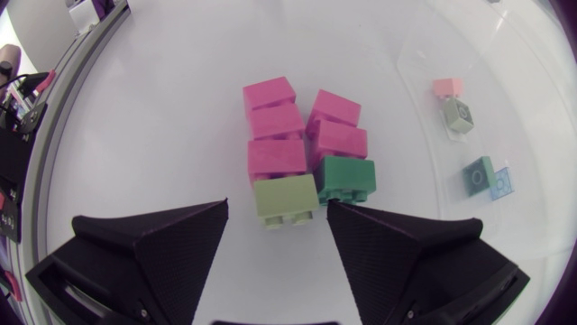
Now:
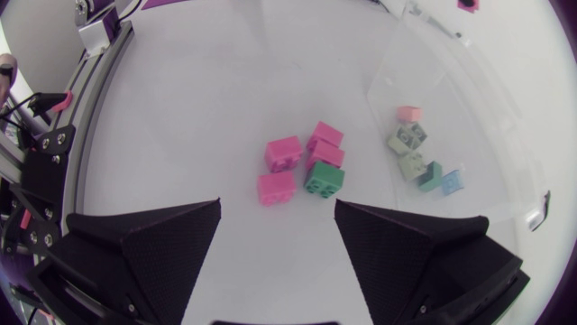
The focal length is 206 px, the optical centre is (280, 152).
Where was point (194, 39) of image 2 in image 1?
[189, 8]
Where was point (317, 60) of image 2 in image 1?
[333, 23]
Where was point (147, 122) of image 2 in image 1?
[119, 94]
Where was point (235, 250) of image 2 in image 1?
hidden
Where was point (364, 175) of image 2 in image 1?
[396, 167]
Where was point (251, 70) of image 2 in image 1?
[248, 32]
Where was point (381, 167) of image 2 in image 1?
[420, 157]
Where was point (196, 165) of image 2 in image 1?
[157, 143]
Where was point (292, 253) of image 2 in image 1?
[274, 281]
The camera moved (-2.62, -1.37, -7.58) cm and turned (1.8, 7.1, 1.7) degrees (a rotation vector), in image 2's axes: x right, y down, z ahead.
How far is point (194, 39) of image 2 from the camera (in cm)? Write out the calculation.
In image 1: (189, 8)
Lens distortion: too large to triangulate
Estimated depth ≈ 31.0 cm
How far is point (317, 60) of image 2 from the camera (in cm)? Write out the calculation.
In image 1: (333, 23)
Lens distortion: too large to triangulate
Estimated depth ≈ 32.7 cm
